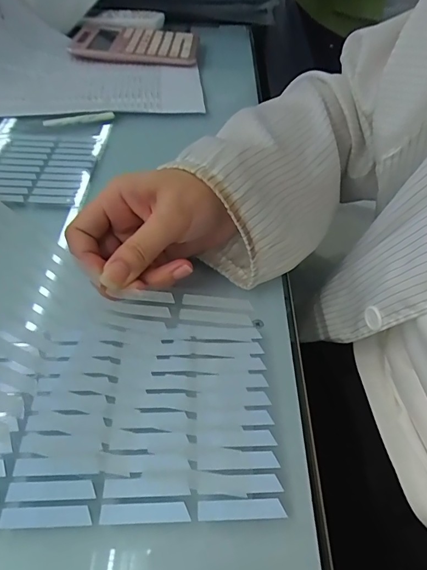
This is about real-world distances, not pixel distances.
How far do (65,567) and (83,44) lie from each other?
60.1 centimetres

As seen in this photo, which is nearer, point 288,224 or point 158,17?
point 288,224

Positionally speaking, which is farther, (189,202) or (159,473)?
(189,202)

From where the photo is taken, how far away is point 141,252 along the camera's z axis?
248 millimetres

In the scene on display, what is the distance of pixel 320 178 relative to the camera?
30.8cm

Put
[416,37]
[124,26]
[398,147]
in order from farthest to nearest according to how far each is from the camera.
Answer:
[124,26]
[398,147]
[416,37]

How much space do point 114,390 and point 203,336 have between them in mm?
71

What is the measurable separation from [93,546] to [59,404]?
0.074 meters

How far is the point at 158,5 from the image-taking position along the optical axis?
65.1cm

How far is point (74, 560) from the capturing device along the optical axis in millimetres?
184

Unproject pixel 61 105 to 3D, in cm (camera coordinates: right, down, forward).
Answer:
(-18.1, -21.3, 48.1)

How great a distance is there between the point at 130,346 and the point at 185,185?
0.108m

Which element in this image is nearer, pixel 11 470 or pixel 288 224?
pixel 11 470

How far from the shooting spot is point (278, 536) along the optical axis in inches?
7.66

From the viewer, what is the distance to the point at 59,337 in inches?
10.15

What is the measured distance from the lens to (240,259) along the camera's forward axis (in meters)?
0.312

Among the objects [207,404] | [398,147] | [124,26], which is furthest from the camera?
[124,26]

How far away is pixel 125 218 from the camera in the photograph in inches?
10.34

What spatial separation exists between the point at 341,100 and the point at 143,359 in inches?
11.02

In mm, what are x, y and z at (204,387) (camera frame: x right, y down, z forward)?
(-5, 62, 242)

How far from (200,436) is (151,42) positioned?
1.851ft

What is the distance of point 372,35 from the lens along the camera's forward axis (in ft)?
1.078

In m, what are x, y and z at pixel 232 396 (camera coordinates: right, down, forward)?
(0.012, 0.066, 0.238)
